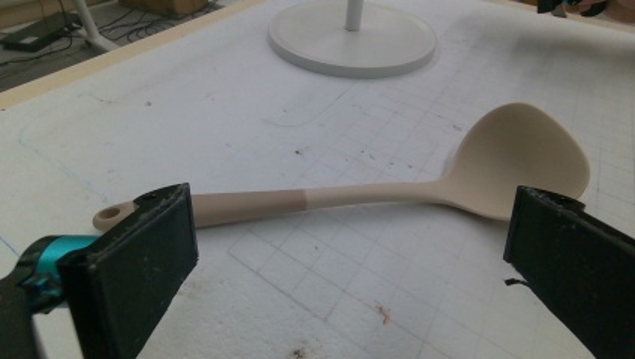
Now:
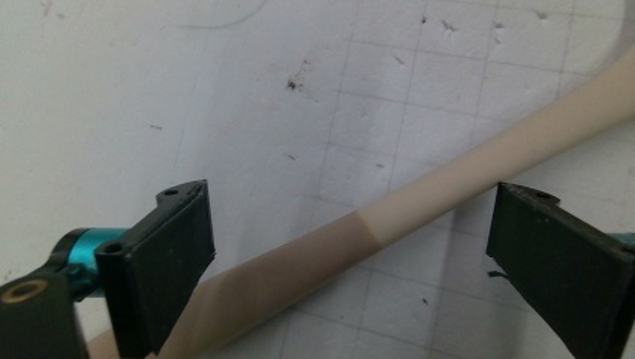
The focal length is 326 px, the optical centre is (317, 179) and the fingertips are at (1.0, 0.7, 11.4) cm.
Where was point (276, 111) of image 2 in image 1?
[285, 157]
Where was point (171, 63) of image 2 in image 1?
[249, 128]
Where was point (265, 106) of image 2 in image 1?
[281, 155]
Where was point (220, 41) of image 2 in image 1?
[275, 129]
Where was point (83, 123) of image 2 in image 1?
[195, 133]
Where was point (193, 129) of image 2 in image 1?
[245, 151]
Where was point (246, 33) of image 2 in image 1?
[288, 130]
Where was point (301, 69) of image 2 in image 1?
[304, 148]
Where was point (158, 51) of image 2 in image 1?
[246, 122]
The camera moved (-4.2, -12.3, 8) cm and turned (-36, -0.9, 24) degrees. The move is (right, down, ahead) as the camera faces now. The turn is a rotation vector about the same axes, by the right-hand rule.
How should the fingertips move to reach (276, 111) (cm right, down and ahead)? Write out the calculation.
Match in image 1: (285, 157)
Lens distortion: small
With the camera's turn undone = (285, 157) rotated by (36, 0.9, -24) degrees = (223, -64)
Parallax in y = -64 − 111 = -175 px
Pixels from centre = -64 − 179 = -243 px
Depth = (focal length × move down − pixels from centre × move ahead) / parallax = (326 × (-12.3) − (-243) × 8) / (-175) = (-4009.8 − (-1944)) / (-175) = -2065.8 / (-175) = 11.8 cm
Right of the camera = (x − centre x) × depth / focal length = (276 − 317) × 11.8 / 326 = -1.5 cm
Down from the camera = (y − centre y) × depth / focal length = (111 − 179) × 11.8 / 326 = -2.5 cm
Offset = (right, down, depth) − fingertips = (-1.5, -2.5, 11.8) − (1.0, 0.7, 11.4) = (-2.5, -3.2, 0.4) cm
Would the fingertips close on that exact spot? no
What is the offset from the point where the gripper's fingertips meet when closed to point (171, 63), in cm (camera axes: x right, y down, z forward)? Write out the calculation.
Match in image 1: (249, 128)
Lens distortion: small
With the camera's turn undone = (249, 128) rotated by (36, 0.9, -24) degrees = (160, -85)
Parallax in y = -85 − 63 = -148 px
Pixels from centre = -85 − 179 = -264 px
Depth = (focal length × move down − pixels from centre × move ahead) / parallax = (326 × (-12.3) − (-264) × 8) / (-148) = (-4009.8 − (-2112)) / (-148) = -1897.8 / (-148) = 12.8 cm
Right of the camera = (x − centre x) × depth / focal length = (171 − 317) × 12.8 / 326 = -5.7 cm
Down from the camera = (y − centre y) × depth / focal length = (63 − 179) × 12.8 / 326 = -4.6 cm
Offset = (right, down, depth) − fingertips = (-5.7, -4.6, 12.8) − (1.0, 0.7, 11.4) = (-6.7, -5.3, 1.4) cm
Would the fingertips close on that exact spot? no
